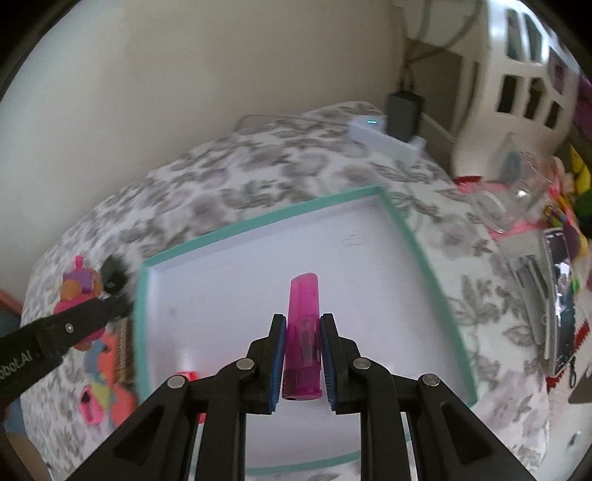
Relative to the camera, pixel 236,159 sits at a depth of 0.34 metres.
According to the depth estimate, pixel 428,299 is 0.19 metres from the camera.
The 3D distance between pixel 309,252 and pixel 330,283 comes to 0.04 metres.
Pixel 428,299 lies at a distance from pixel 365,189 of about 0.13 metres.
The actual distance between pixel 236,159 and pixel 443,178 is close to 0.32 metres.
